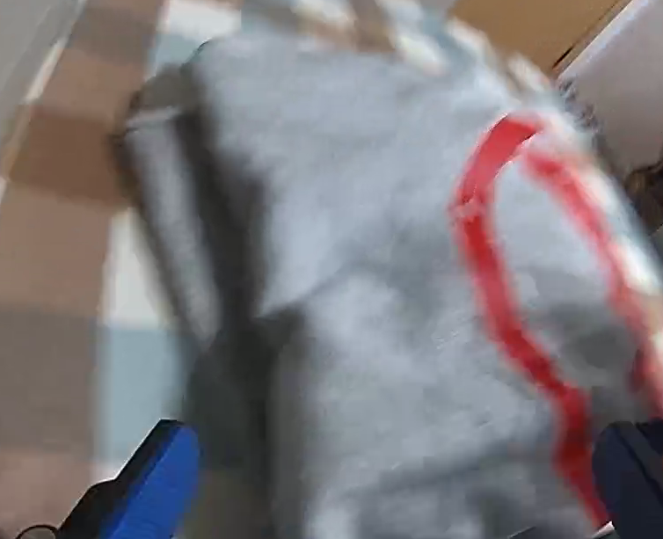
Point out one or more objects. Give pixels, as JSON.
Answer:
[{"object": "checked cover", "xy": [44, 229]}, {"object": "grey sweatshirt", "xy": [378, 281]}]

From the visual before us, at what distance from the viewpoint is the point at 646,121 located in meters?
1.578

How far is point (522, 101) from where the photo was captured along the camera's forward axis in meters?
0.599

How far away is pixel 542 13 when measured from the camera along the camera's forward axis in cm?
182.4

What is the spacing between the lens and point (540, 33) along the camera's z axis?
1.907 m

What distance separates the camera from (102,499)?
0.266 ft

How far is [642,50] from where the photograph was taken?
1.600 m
